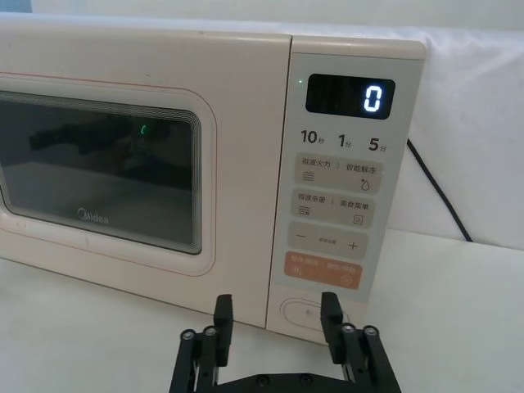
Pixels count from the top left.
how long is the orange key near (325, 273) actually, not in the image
5.9 centimeters
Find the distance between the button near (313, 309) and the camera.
26.7 centimeters
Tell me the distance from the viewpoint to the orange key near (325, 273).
25.1 centimeters
